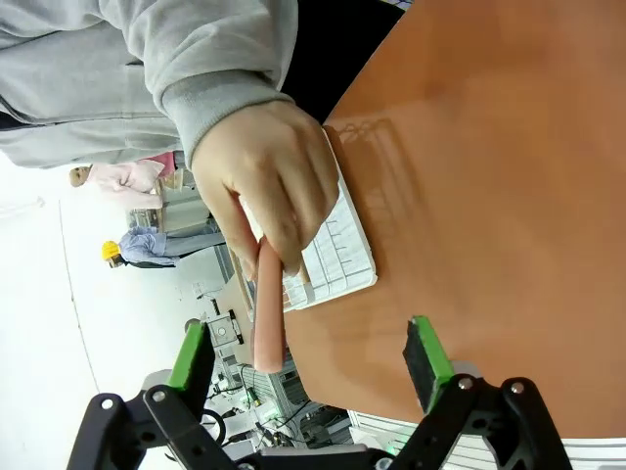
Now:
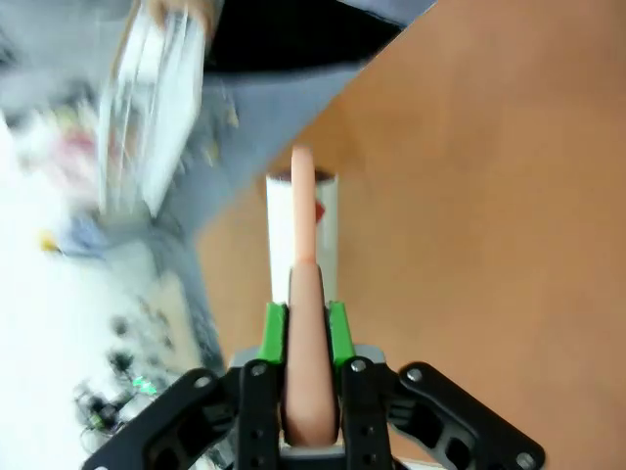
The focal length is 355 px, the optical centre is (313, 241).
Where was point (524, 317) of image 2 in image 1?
[535, 280]
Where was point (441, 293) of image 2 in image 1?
[461, 263]
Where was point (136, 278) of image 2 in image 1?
[204, 281]
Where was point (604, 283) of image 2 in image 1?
[605, 241]
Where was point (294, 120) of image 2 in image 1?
hidden
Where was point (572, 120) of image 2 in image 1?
[555, 87]
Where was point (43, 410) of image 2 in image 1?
hidden
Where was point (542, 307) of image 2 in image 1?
[550, 269]
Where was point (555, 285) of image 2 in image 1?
[559, 247]
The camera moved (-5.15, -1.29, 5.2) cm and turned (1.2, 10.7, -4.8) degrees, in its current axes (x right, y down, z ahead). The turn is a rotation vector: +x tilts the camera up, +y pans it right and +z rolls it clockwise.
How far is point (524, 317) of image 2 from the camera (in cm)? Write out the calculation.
Match in image 1: (535, 280)
Lens distortion: too large to triangulate
Depth by eye ≈ 33.2 cm
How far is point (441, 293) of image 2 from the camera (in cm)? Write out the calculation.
Match in image 1: (461, 263)
Lens distortion: too large to triangulate
Depth by eye ≈ 41.7 cm
